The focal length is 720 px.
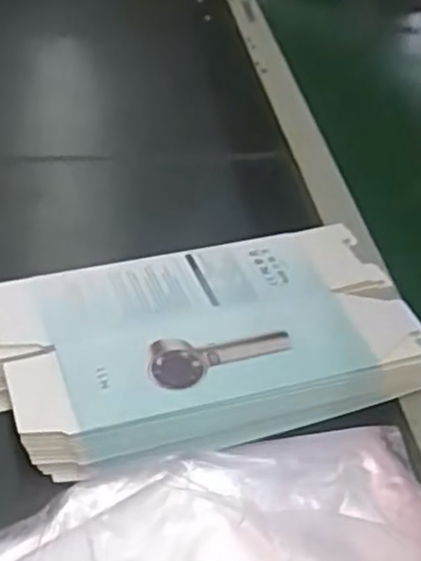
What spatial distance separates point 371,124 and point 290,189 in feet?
1.419

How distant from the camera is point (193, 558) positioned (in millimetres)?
282

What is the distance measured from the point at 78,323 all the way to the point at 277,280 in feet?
0.397

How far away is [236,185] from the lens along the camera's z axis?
58.5 centimetres

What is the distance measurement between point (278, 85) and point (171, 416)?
42.0 centimetres

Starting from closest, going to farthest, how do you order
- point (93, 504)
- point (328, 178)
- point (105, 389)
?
point (93, 504)
point (105, 389)
point (328, 178)

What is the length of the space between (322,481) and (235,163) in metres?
0.318

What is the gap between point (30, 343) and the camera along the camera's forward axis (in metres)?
0.372

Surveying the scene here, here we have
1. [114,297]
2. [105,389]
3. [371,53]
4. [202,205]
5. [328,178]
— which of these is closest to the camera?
[105,389]

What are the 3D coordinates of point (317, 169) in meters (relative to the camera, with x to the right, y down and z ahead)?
(0.101, -0.103, 0.705)

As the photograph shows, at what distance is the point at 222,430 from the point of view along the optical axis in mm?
365

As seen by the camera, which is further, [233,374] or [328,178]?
[328,178]

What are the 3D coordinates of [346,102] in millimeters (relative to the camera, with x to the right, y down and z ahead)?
(168, -219, 935)

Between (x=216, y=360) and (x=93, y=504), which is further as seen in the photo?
(x=216, y=360)

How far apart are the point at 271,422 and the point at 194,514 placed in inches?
3.65

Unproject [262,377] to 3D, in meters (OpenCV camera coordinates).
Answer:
(0.027, 0.050, 0.373)

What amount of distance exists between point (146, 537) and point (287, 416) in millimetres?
117

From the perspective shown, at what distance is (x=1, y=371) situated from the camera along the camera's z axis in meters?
0.365

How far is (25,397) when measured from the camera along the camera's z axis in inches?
13.65

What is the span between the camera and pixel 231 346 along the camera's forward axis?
1.265 feet

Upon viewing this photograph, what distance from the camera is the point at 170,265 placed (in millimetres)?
433

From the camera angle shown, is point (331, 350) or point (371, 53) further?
point (371, 53)

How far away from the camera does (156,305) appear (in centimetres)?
40.2
